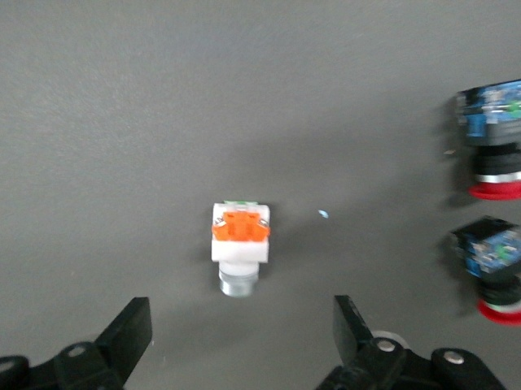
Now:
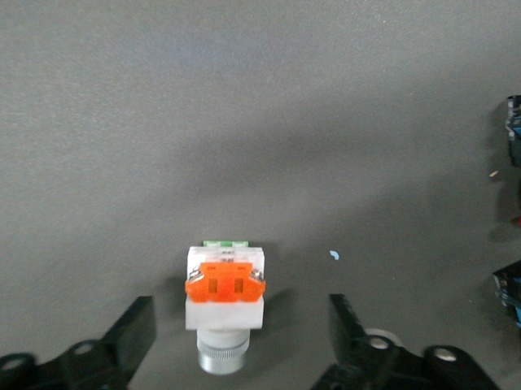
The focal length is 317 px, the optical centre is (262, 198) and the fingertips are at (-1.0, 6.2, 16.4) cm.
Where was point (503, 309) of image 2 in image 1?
[460, 262]
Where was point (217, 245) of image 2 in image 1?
[235, 203]
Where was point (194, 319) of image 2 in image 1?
[218, 253]
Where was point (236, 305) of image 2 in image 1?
[248, 244]
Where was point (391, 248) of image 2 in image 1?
[368, 210]
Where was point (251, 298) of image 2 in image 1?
[260, 239]
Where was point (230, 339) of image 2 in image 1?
[243, 269]
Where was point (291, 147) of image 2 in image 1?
[290, 130]
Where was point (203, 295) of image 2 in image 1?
[224, 235]
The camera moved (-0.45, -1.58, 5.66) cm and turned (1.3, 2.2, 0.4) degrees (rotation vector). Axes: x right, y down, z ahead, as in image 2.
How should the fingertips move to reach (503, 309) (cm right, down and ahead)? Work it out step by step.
In image 1: (460, 262)
Lens distortion: small
Without the rotation = (460, 262) rotated by (-1.3, -2.2, -0.4) degrees = (445, 267)
Parallax in x = 445 - 503 = -58 px
Pixels from centre = 445 - 262 = 183 px
Depth = (focal length * move right - pixels from centre * move ahead) / parallax = (317 * (-0.45) - 183 * 5.66) / (-58) = (-142.65 - 1035.78) / (-58) = -1178.43 / (-58) = 20.3 cm
Right of the camera: about 15.6 cm
Down from the camera: about 7.3 cm
Offset = (right, down, depth) - fingertips = (15.6, 7.3, 20.3) - (-1.0, 6.2, 16.4) = (16.6, 1.1, 3.9) cm
Between the fingers? no
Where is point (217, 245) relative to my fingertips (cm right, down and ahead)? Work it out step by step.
In image 1: (235, 203)
Lens distortion: small
Without the rotation = (235, 203) rotated by (-1.3, -2.2, -0.4) degrees = (223, 210)
Parallax in y = 210 - 245 = -35 px
Pixels from centre = 210 - 198 = 12 px
Depth = (focal length * move down - pixels from centre * move ahead) / parallax = (317 * (-1.58) - 12 * 5.66) / (-35) = (-500.86 - 67.92) / (-35) = -568.78 / (-35) = 16.3 cm
Right of the camera = (x - centre x) * depth / focal length = (217 - 262) * 16.3 / 317 = -2.3 cm
Down from the camera = (y - centre y) * depth / focal length = (245 - 198) * 16.3 / 317 = 2.4 cm
Offset = (right, down, depth) - fingertips = (-2.3, 2.4, 16.3) - (-1.0, 6.2, 16.4) = (-1.3, -3.8, -0.1) cm
Between the fingers? no
